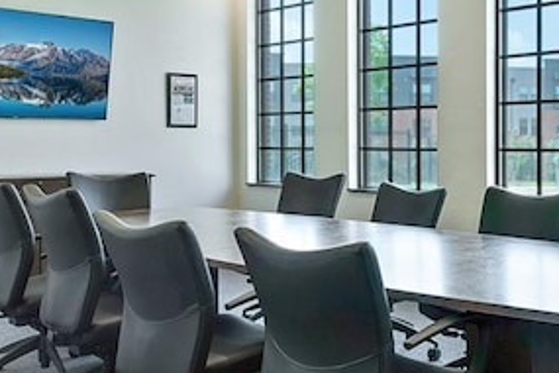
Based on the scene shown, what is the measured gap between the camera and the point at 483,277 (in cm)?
238

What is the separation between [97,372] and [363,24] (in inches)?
155

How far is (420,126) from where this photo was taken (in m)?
5.85

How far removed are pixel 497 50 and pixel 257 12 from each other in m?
3.00

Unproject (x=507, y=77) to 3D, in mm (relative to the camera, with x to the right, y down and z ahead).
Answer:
(1672, -801, 5177)

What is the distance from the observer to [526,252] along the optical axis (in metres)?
2.87

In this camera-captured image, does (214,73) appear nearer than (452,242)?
No

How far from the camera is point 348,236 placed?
349cm

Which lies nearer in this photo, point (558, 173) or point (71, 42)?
point (558, 173)

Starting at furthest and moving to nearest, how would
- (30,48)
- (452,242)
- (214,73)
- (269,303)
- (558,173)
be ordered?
(214,73)
(30,48)
(558,173)
(452,242)
(269,303)

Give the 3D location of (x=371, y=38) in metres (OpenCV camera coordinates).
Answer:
(0.81, -1.30, 6.31)

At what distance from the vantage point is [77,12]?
647 centimetres

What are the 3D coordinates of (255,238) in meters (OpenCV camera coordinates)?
(-0.06, 0.14, 2.09)

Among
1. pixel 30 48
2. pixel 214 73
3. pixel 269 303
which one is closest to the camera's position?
pixel 269 303

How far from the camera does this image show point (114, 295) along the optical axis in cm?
368

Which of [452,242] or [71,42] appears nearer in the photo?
[452,242]

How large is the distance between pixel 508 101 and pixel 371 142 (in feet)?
4.95

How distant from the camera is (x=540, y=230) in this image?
136 inches

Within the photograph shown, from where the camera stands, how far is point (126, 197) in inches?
208

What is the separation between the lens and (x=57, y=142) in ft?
21.1

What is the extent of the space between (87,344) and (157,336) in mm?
777

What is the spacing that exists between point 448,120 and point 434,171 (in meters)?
0.49

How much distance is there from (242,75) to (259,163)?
0.91m
